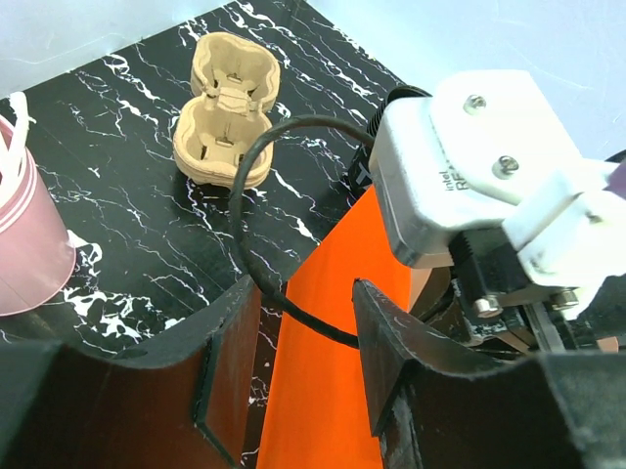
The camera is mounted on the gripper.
From where this photo was taken, how far away is point column 260, row 421?
A: 59.9 centimeters
B: 97.8 centimeters
C: 36.7 centimeters
C
What distance separates point column 489, row 113 from the camera?
A: 17.4 centimeters
B: 5.1 centimeters
C: 9.4 centimeters
D: 2.7 centimeters
C
What depth would a depth sensor at the camera report for point column 61, row 170?
A: 62.5 centimeters
B: 40.8 centimeters
B
Give me the depth of point column 334, row 441.
A: 23.3 centimeters
B: 35.8 centimeters
A
How far is it from point column 367, row 59 over to point column 513, row 65?
A: 39.5 centimeters
B: 24.4 centimeters
B
Could you estimate how far point column 105, row 257 is from the camera?
A: 38.4 centimeters
B: 17.4 centimeters
C: 11.7 centimeters
D: 25.8 centimeters
A
I want to know how far point column 513, row 65 is from the camera.
A: 62.6 centimeters
B: 35.0 centimeters
A
